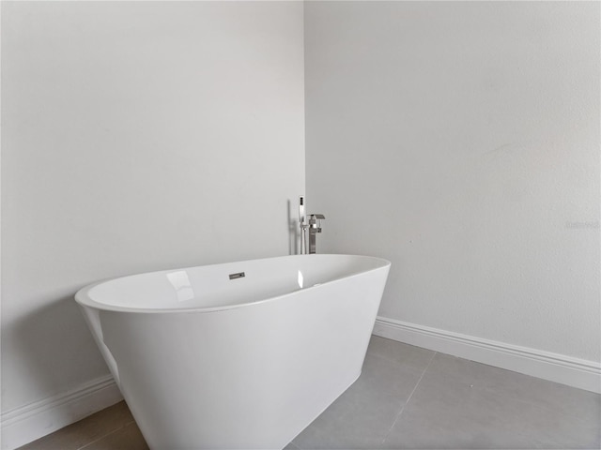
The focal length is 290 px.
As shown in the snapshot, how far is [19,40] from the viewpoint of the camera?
956 mm

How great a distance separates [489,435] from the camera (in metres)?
0.96

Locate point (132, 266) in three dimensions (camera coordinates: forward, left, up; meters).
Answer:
(1.23, 0.72, -0.18)

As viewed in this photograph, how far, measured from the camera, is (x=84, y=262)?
3.59 feet

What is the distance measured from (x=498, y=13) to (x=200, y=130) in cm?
154

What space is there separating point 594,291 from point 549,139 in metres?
0.67

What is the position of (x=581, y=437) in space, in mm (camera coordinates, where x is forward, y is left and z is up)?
(948, -925, -700)

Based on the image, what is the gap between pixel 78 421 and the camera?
1.06 meters

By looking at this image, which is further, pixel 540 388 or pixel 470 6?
pixel 470 6

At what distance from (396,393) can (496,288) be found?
0.71 m

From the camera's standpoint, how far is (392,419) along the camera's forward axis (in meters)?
1.04

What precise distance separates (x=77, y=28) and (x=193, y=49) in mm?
503

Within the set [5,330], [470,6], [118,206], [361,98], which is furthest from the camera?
[361,98]

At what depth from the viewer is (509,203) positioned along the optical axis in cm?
135

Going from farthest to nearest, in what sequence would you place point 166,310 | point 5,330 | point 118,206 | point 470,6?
point 470,6, point 118,206, point 5,330, point 166,310

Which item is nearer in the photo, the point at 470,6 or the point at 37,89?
the point at 37,89

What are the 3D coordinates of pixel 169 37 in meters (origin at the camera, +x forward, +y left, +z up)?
(1.35, 0.62, 0.88)

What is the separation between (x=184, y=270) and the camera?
1.28m

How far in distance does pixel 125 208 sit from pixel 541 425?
5.79 ft

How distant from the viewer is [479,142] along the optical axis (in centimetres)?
143

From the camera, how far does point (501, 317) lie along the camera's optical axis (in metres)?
1.39

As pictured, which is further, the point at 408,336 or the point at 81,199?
the point at 408,336

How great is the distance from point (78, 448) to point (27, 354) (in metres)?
0.35
